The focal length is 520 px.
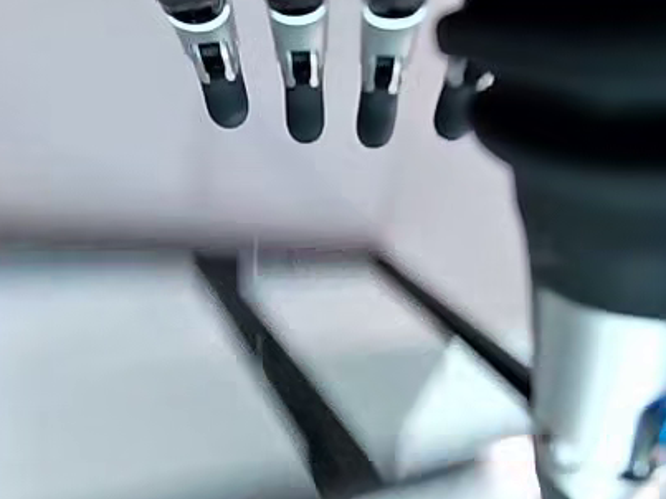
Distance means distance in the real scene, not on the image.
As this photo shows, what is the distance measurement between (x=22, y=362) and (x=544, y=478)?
0.283m

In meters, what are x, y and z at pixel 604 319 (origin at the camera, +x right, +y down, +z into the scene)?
(0.031, 0.008, 0.056)

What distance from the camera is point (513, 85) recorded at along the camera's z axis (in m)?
0.059

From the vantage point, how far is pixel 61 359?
0.969ft

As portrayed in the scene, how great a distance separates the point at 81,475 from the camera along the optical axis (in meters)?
0.234

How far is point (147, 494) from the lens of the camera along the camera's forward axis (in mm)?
235

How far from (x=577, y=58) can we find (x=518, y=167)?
0.017 meters

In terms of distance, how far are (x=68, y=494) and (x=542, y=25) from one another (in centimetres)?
25.1

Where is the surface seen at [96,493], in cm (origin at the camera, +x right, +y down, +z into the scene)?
(-10.0, 10.4, 22.8)

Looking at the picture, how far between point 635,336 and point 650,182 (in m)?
0.019

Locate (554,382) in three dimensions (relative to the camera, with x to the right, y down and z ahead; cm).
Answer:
(3.1, 1.9, 6.9)

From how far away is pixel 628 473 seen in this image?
71mm

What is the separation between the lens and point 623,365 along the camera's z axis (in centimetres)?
5.8

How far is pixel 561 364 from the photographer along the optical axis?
0.065 metres

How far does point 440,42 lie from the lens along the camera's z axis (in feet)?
0.221

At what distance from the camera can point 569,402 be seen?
68 mm
